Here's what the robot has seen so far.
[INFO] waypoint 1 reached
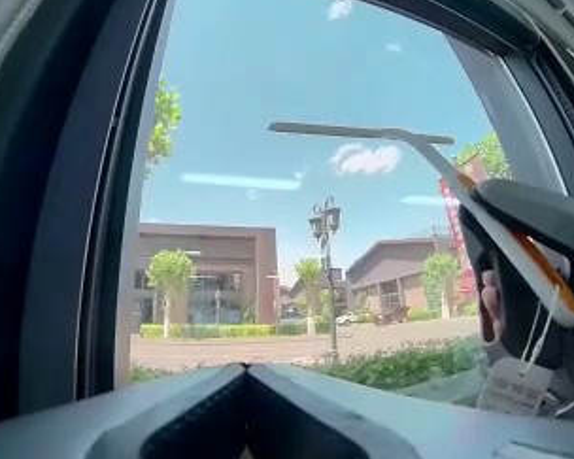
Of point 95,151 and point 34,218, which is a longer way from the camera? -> Point 95,151, it's more distant.
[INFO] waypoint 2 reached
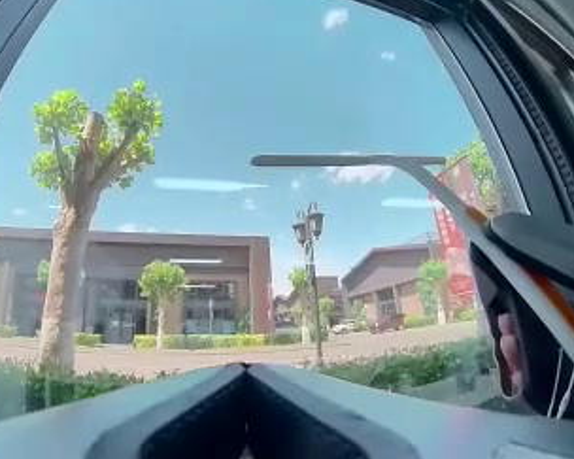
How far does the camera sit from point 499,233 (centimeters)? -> Its depth is about 15.3 cm.
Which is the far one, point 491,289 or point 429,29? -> The more distant is point 429,29.
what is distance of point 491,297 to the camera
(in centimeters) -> Approximately 16.5 cm.
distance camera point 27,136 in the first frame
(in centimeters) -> Maybe 10.5 cm.
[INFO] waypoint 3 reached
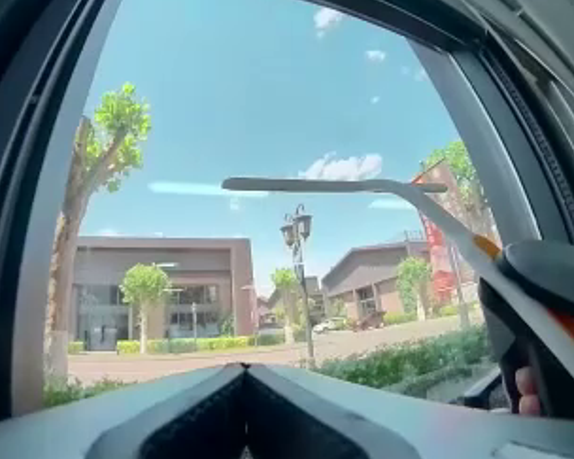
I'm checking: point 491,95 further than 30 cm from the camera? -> yes
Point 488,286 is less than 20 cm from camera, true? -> yes
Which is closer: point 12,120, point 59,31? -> Point 12,120 is closer to the camera.
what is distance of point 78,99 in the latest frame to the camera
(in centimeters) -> Somewhere near 18.5 cm.
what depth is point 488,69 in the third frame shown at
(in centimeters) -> The depth is 54.8 cm.
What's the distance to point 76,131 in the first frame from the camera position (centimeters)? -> About 12.8 cm.
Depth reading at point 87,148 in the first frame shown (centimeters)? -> That's 12.8 cm.
